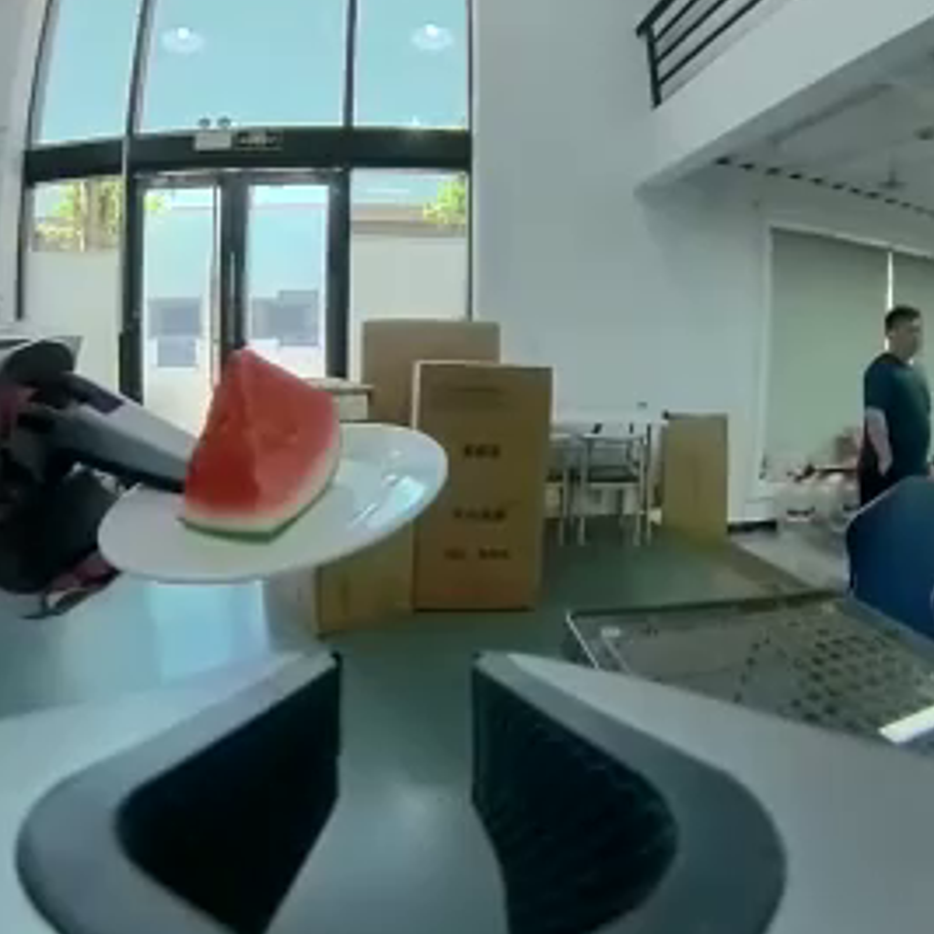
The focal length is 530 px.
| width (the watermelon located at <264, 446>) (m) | 0.055 |
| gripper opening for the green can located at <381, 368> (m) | Not in the image |
